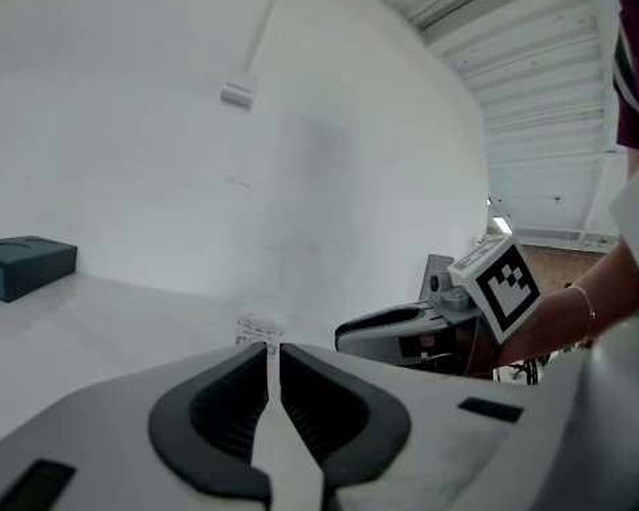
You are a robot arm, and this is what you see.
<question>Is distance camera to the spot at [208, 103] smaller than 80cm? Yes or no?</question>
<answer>Yes.</answer>
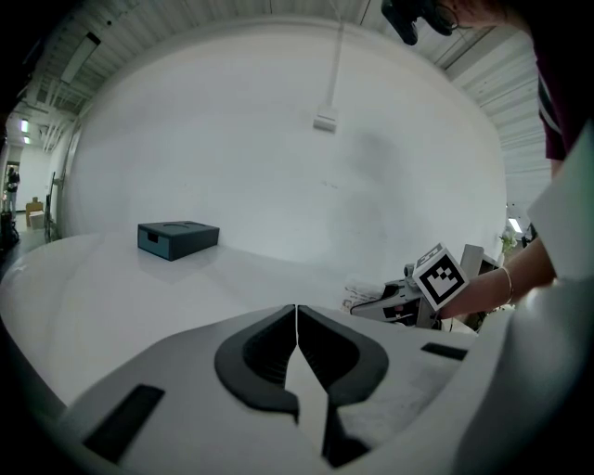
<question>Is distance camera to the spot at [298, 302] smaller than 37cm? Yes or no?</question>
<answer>Yes.</answer>
